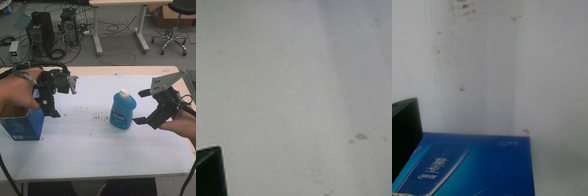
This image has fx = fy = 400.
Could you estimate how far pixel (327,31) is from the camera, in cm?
42.1cm.
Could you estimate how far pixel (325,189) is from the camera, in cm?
31.8cm.
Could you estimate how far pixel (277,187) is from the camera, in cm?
32.5cm.
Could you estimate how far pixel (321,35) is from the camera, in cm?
41.9cm.
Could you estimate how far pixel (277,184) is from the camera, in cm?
32.7cm.
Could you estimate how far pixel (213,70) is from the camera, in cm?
40.5cm.
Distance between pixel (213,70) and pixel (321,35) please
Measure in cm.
11.0cm.
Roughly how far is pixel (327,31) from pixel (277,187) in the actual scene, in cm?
17.6cm.
